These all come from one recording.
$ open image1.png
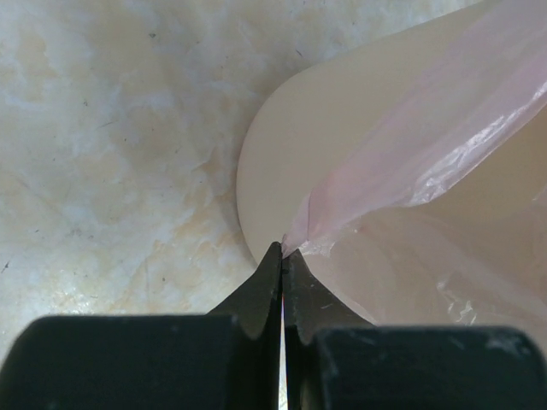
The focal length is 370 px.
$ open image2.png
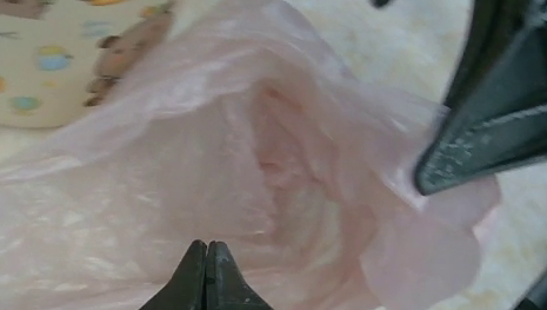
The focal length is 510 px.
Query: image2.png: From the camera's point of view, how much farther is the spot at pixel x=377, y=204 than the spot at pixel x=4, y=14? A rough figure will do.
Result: 0.04 metres
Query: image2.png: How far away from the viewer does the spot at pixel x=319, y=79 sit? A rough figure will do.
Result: 0.29 metres
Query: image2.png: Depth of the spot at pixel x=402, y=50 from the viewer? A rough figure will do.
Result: 0.58 metres
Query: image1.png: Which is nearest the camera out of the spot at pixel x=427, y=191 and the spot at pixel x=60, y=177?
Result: the spot at pixel x=427, y=191
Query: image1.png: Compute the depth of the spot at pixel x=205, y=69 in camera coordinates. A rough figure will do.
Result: 0.27 metres
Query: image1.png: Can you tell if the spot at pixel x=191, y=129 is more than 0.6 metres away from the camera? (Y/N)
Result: N
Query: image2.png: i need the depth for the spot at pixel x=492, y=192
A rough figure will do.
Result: 0.25 metres
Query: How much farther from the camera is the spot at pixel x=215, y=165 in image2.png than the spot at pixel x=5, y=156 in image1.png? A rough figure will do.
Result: 0.18 metres
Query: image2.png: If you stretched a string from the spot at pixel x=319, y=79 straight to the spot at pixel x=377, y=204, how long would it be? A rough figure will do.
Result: 0.07 metres
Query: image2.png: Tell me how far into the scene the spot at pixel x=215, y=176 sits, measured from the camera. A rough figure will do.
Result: 0.37 metres
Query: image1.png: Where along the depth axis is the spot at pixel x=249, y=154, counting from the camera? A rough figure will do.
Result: 0.28 metres
